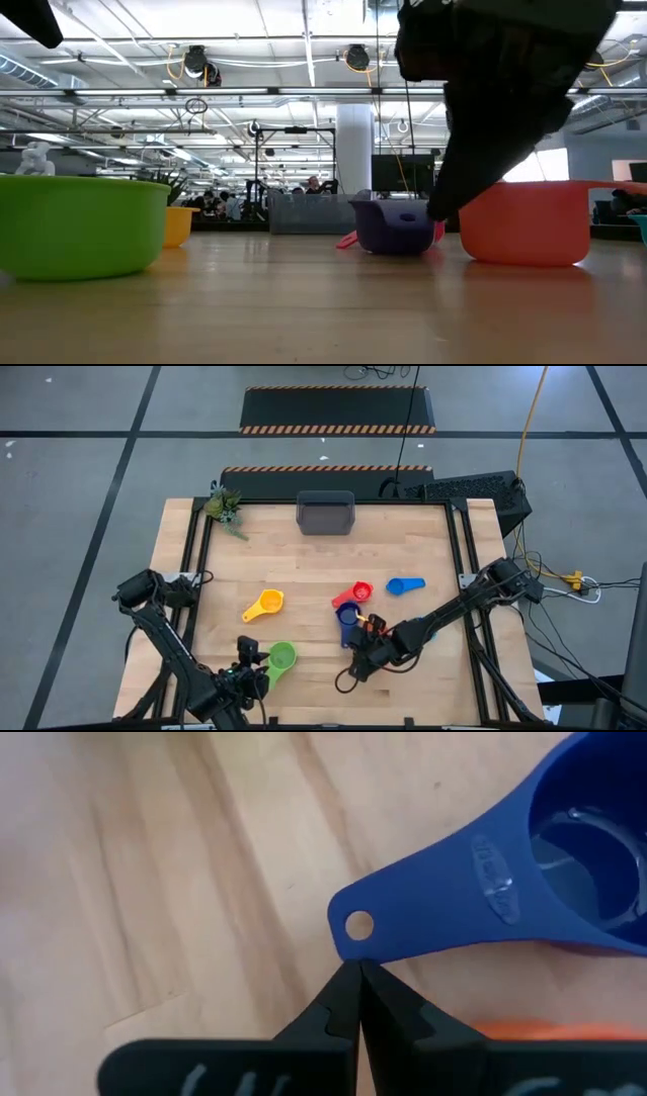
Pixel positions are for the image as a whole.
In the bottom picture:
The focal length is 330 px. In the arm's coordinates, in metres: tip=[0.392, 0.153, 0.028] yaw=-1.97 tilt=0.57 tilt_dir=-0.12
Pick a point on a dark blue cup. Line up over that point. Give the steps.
Dark blue cup: pixel (525, 884)
Going straight down, the gripper lands at: (363, 972)
Gap right in the picture ≈ 0.045 m
Gap up in the picture ≈ 0.021 m
Picture right, in the arm's axes = (cos(yaw), sin(yaw)) = (cos(-1.97), sin(-1.97)) = (-0.389, -0.921)
Picture up, in the arm's axes = (-sin(yaw), cos(yaw)) = (0.921, -0.389)
Move = gap right · picture right + gap up · picture up = 0.045 · (-0.389, -0.921) + 0.021 · (0.921, -0.389) = (0.002, -0.050) m
New position = tip + move = (0.392, 0.153) + (0.002, -0.050) = (0.394, 0.103) m
Length of the move = √(0.002² + (-0.050)²) = 0.050 m
Lined up before moving (within 0.02 m)? 0.050 ≥ 0.02, so no
